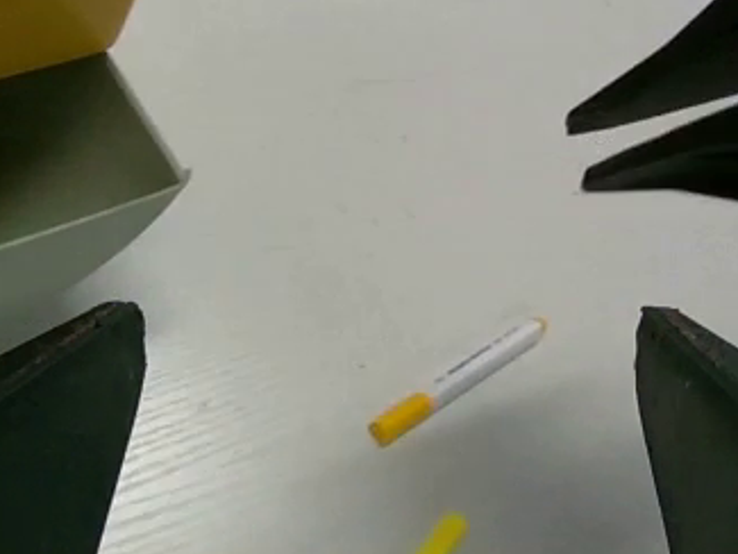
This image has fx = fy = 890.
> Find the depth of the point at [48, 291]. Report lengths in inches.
Approximately 13.6 in.
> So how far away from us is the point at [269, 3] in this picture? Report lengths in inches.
About 20.7 in from the camera.
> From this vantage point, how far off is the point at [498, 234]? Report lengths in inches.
Around 20.2 in.
